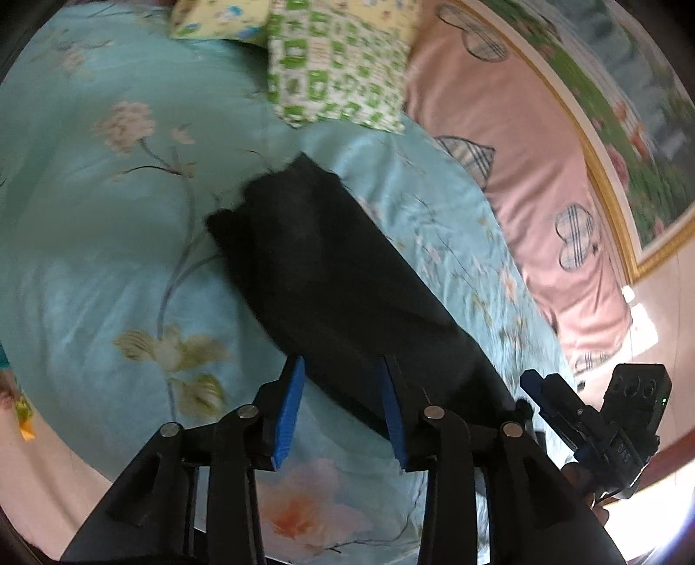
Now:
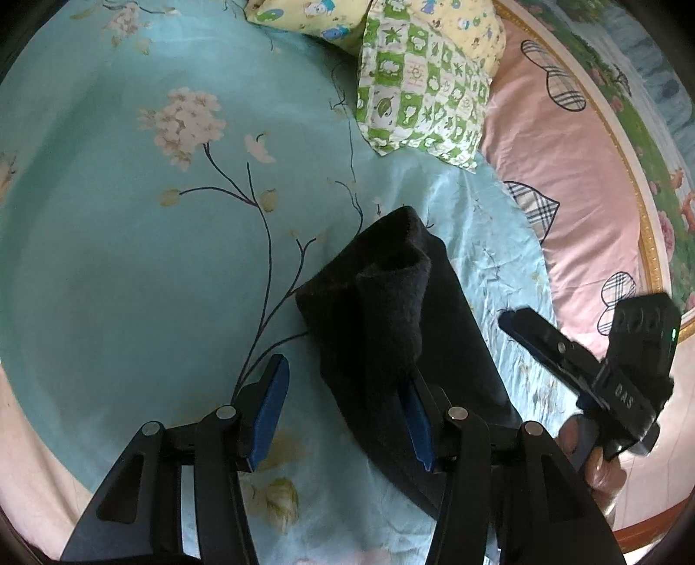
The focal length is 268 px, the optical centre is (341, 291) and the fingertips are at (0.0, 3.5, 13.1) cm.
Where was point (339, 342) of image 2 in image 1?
[241, 253]
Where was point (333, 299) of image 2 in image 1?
[230, 219]
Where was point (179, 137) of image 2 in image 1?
[121, 137]
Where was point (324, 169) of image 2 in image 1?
[238, 143]
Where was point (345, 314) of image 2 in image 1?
[240, 229]
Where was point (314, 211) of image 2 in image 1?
[229, 173]
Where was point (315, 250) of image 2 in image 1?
[228, 199]
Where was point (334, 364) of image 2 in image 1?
[243, 274]
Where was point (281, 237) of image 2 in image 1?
[199, 194]
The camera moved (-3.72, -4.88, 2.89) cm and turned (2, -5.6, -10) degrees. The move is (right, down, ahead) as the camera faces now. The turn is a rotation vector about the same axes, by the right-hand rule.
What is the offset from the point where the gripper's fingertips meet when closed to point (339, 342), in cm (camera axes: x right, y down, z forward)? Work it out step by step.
Same point in image 1: (241, 253)
Lens distortion: small
Without the rotation = (241, 253) rotated by (-2, 5.6, 10) degrees = (277, 249)
Disparity in y = 249 - 342 = -93 px
Pixels from centre = 249 - 291 = -42 px
Depth = (focal length * move down - pixels from centre * move ahead) / disparity = (268 * (-4.88) - (-42) * 2.89) / (-93) = (-1307.84 - (-121.38)) / (-93) = -1186.46 / (-93) = 12.8 cm
Right of the camera = (x - centre x) * depth / focal length = (339 - 341) * 12.8 / 268 = -0.1 cm
Down from the camera = (y - centre y) * depth / focal length = (342 - 291) * 12.8 / 268 = 2.4 cm
From the fingertips = (right, down, depth) - fingertips = (-0.1, 2.4, 12.8) - (0.0, 3.5, 13.1) = (-0.1, -1.1, -0.3) cm
If I closed now, would that point be between the fingertips? maybe
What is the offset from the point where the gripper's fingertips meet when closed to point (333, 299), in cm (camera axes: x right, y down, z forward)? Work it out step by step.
Same point in image 1: (230, 219)
Lens distortion: too large to triangulate
Estimated depth ~ 12.0 cm
Right of the camera = (x - centre x) * depth / focal length = (333 - 341) * 12.0 / 268 = -0.4 cm
Down from the camera = (y - centre y) * depth / focal length = (299 - 291) * 12.0 / 268 = 0.4 cm
From the fingertips = (right, down, depth) - fingertips = (-0.4, 0.4, 12.0) - (0.0, 3.5, 13.1) = (-0.4, -3.1, -1.1) cm
If I closed now, would that point be between the fingertips? no
